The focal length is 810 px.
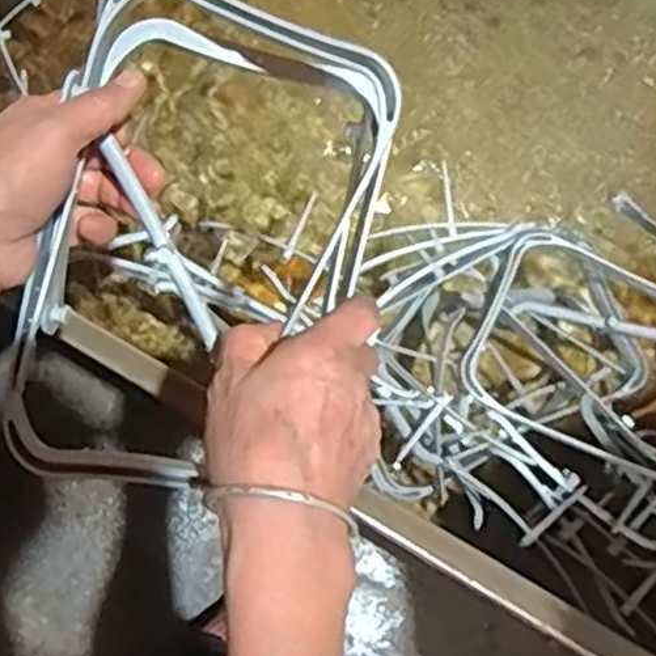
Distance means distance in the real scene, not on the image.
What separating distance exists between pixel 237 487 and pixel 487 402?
14.37 inches

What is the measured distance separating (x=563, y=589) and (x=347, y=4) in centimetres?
50.3

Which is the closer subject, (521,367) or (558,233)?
(558,233)

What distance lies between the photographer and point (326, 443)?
0.353m

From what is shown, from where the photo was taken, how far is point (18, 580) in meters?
0.784

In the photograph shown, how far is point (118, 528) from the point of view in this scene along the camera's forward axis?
0.808 meters

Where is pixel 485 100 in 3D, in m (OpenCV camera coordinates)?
(0.134, -0.200, 0.721)

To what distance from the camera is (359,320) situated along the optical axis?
0.387 meters

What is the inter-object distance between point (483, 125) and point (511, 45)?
82mm

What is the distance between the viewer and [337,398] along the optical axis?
1.180 ft

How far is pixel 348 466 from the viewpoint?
36.5 cm

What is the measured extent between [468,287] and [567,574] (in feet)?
0.889

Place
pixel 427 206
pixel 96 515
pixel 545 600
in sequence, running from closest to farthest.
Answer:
1. pixel 545 600
2. pixel 427 206
3. pixel 96 515

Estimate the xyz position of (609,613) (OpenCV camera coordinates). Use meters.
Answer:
(0.194, 0.200, 0.657)

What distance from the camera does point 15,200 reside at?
0.323m

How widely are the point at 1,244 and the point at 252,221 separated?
0.479m

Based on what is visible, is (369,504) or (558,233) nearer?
(369,504)

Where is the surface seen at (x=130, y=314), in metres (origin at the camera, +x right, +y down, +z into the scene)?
(-0.193, -0.013, 0.777)

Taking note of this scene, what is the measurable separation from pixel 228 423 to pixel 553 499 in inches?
15.21

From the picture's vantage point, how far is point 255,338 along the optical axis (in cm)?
38.6

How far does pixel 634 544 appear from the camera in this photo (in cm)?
66.8

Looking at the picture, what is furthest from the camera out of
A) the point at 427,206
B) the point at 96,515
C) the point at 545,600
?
the point at 96,515
